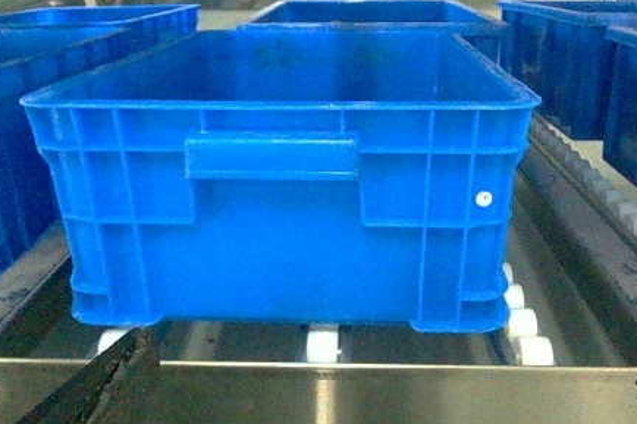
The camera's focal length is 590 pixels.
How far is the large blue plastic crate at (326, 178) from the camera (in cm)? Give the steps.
Actual span ≈ 29.6 cm
Edges: (53, 174), (513, 182)
Span in the image = √((513 − 53)² + (182 − 174)²) = 460 px
Distance = focal length × actual span ÷ span in the image = 590 × 29.6 ÷ 460 = 38.0 cm
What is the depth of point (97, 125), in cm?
35.5
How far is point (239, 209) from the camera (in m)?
0.37
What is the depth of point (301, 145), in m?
0.34
